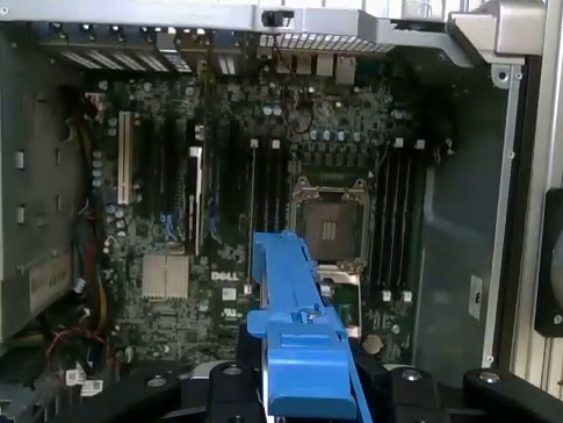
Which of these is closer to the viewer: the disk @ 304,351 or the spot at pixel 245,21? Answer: the disk @ 304,351
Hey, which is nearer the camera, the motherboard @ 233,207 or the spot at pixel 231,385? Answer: the spot at pixel 231,385
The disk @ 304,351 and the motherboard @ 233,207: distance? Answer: approx. 33.4 cm
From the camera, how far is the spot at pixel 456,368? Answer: approx. 39.0 cm
